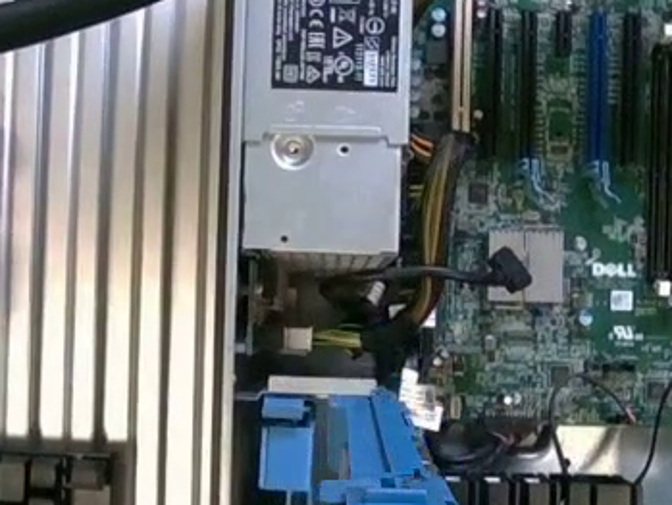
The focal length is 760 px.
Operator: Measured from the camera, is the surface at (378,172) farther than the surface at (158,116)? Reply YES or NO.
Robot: NO
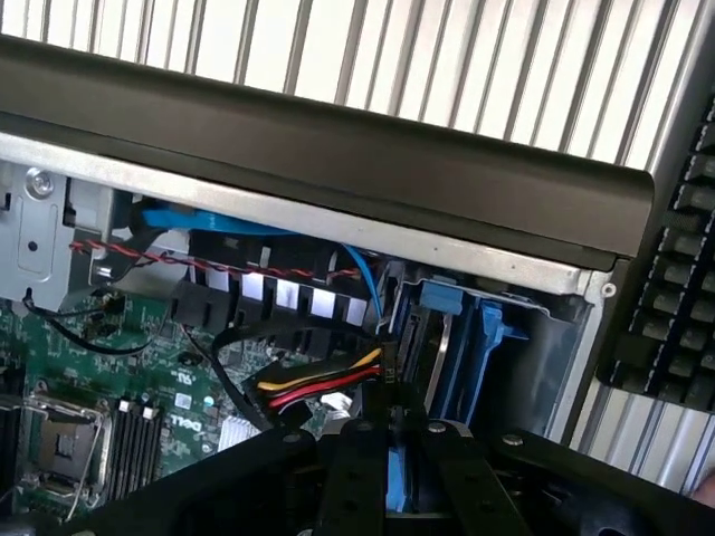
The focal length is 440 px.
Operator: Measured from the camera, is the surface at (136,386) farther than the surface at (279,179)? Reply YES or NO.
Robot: YES
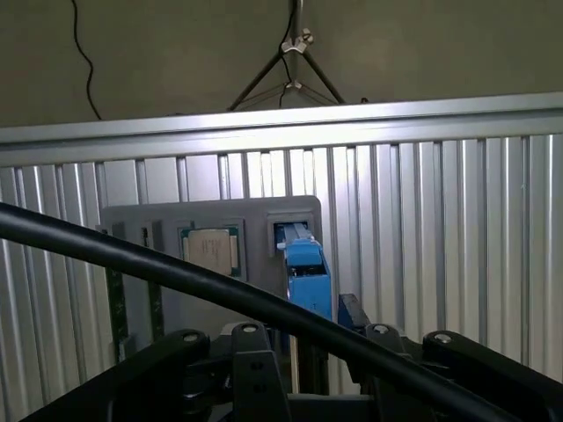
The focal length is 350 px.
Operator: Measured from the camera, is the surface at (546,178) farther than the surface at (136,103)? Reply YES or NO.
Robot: NO
